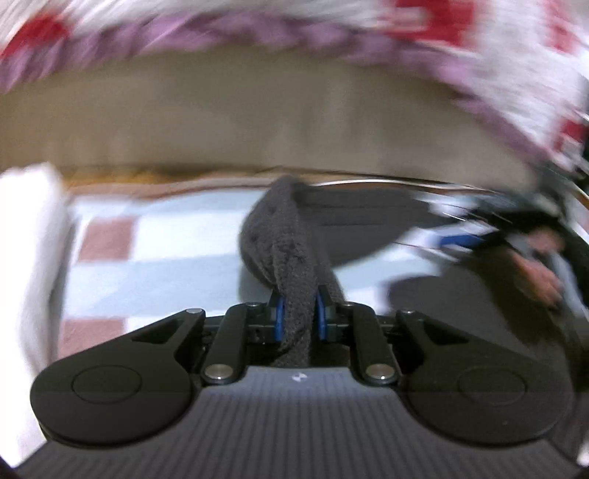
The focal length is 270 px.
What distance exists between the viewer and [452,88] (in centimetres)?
34.2

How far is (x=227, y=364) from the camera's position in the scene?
65 mm

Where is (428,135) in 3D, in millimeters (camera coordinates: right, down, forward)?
(228, -171, 416)

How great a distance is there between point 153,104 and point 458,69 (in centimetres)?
42.3

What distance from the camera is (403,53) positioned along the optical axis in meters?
0.30

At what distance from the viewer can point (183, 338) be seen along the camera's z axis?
0.07m

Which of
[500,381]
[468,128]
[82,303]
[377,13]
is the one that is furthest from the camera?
[468,128]

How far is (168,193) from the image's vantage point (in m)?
0.32

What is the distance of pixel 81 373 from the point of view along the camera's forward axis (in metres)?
0.05

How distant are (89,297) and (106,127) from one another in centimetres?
22.7

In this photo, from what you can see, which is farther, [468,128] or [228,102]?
[468,128]

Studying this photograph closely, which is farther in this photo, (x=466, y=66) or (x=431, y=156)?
(x=431, y=156)

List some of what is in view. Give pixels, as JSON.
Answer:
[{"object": "dark grey knitted garment", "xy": [284, 243]}]

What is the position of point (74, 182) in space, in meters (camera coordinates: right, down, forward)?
(-0.324, -0.074, 0.298)

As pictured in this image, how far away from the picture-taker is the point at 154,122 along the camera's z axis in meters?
0.30

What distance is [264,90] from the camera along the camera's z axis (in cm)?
31.4

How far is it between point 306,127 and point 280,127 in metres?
0.04

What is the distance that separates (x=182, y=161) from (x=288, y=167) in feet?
0.52
